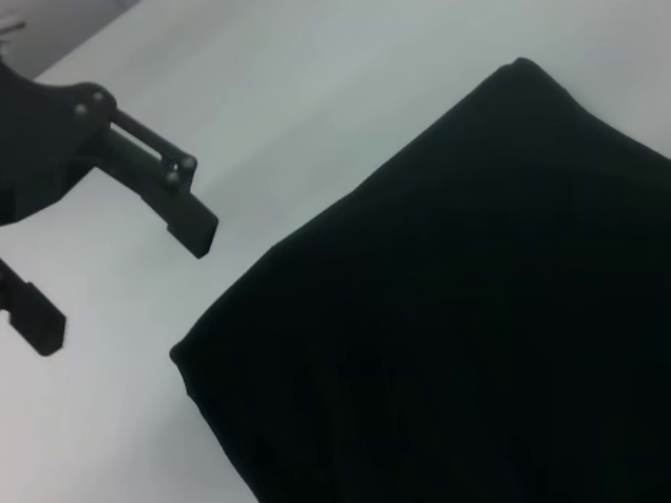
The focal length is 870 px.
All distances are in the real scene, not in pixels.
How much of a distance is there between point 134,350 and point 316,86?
0.205m

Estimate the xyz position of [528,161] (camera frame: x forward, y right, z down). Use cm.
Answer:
(42.9, 9.5, -4.5)

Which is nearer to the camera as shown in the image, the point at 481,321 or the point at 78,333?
the point at 481,321

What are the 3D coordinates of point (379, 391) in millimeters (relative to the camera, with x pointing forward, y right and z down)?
(375, 19, 61)

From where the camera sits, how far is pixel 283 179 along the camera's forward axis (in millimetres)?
498

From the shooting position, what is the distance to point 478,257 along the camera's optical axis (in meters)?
0.403

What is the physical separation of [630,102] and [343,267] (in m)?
0.161

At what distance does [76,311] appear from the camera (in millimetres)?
497

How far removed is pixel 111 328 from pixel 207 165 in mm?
124

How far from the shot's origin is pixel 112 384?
0.443 meters

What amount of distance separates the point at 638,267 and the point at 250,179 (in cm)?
23.5

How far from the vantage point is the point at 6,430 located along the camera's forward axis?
1.490 ft

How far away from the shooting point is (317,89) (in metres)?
0.546

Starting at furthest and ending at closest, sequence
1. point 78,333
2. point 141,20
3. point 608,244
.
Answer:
point 141,20 → point 78,333 → point 608,244

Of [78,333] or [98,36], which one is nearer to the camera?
[78,333]

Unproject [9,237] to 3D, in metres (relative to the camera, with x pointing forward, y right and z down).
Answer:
(0.578, -0.216, -0.010)

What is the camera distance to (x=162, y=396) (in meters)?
0.423

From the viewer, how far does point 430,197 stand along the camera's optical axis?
0.442 meters

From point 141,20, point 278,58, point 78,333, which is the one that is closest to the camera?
point 78,333

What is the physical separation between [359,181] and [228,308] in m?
0.100

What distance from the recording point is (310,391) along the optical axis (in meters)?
0.387

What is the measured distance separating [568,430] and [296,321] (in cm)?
14.3

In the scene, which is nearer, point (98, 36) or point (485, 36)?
point (485, 36)
